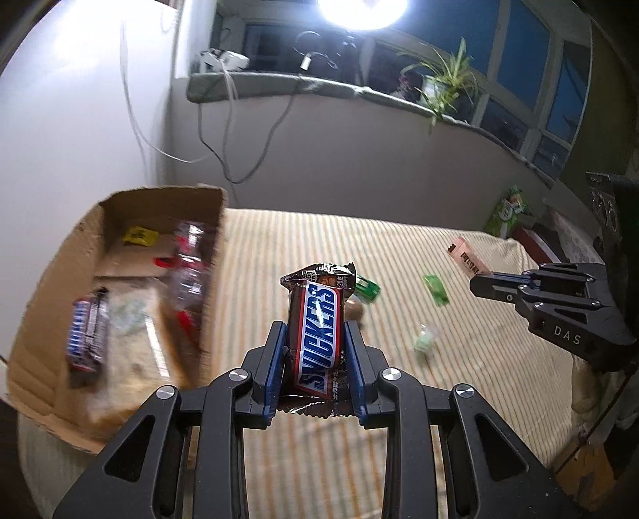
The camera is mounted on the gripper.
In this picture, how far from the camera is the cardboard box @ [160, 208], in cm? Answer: I'd say 24.6 centimeters.
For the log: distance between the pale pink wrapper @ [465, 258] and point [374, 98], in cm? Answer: Close to 54.3 centimeters.
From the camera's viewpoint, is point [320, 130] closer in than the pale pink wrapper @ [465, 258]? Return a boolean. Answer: False
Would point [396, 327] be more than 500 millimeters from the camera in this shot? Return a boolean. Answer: False
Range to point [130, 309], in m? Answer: Looks like 0.148 meters.
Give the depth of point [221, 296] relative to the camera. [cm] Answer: That's 22.2 centimeters.
